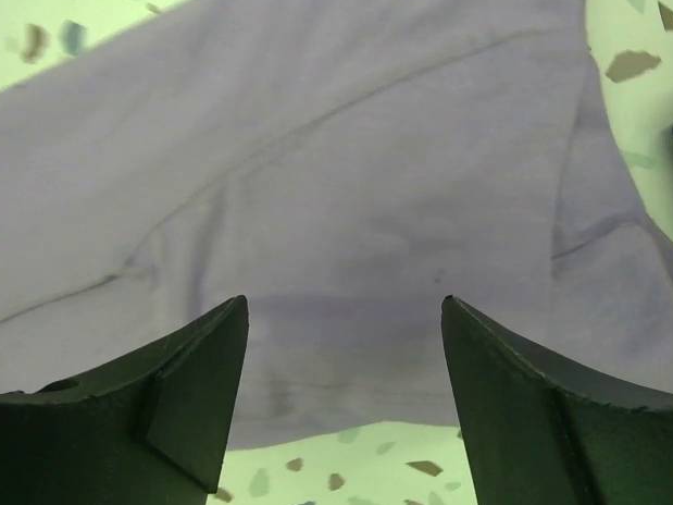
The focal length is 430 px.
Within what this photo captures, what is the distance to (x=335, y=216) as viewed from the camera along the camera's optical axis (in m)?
0.21

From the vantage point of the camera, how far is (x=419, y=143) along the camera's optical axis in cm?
19.8

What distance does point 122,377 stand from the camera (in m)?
0.08

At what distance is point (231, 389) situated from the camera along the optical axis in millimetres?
127

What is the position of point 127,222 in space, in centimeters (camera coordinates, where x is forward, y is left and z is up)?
(23.1, 11.2, 1.6)

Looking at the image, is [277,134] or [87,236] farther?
[87,236]

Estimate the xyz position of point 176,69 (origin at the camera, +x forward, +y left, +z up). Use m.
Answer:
(0.212, 0.079, 0.090)

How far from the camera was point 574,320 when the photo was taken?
0.652 ft

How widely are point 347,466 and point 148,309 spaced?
0.14 m

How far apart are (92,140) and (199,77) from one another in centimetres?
6.8

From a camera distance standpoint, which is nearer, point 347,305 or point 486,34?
point 486,34

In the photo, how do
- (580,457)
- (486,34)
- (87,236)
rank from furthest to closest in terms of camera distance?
(87,236), (486,34), (580,457)

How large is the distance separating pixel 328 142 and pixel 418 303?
8.9 centimetres

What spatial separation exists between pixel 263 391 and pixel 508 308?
135mm

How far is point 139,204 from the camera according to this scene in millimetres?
228

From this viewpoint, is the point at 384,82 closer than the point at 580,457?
No

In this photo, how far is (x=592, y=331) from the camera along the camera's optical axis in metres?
0.20

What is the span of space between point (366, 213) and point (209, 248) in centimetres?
8.5

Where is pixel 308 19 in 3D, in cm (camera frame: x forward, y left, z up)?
(19.7, 1.3, 10.7)

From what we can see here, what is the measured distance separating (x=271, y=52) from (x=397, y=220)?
99 mm

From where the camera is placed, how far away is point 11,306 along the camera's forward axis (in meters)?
0.25

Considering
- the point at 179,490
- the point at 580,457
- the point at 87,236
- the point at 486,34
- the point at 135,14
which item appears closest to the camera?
the point at 580,457

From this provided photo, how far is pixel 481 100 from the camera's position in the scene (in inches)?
7.48
